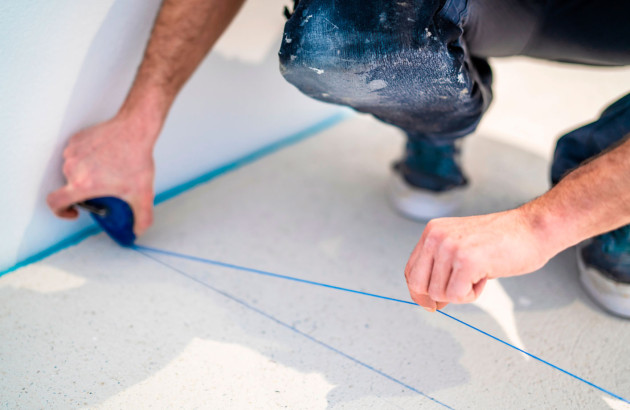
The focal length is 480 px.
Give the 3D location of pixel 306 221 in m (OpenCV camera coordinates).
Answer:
(-0.02, 0.03, 0.99)

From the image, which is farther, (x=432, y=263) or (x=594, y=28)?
(x=594, y=28)

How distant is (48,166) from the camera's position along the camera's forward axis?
812mm

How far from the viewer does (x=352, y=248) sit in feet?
3.05

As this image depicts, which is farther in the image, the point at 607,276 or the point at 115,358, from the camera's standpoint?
the point at 607,276

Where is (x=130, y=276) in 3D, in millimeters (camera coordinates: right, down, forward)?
(-315, 122, 820)

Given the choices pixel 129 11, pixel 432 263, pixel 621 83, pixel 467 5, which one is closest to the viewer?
pixel 432 263

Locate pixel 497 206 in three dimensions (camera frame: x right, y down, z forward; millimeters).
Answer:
(397, 3, 1046)

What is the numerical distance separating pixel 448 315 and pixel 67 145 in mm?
693

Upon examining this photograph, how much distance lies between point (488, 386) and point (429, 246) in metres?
0.26

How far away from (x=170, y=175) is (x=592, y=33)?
819mm

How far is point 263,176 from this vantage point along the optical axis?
113 centimetres

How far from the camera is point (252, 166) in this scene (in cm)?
116

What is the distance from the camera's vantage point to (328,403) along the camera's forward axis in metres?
0.64

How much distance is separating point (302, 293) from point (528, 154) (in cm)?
77

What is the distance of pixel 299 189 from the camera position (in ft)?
3.59

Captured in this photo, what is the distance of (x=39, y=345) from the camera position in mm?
685

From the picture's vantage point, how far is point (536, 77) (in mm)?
1650

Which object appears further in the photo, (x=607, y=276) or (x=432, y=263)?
(x=607, y=276)

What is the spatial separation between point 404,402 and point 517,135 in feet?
3.05

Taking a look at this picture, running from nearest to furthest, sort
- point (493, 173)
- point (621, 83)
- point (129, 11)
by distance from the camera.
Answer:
point (129, 11)
point (493, 173)
point (621, 83)

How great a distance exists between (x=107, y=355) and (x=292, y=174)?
0.60 metres

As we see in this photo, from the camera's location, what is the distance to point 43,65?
0.74m
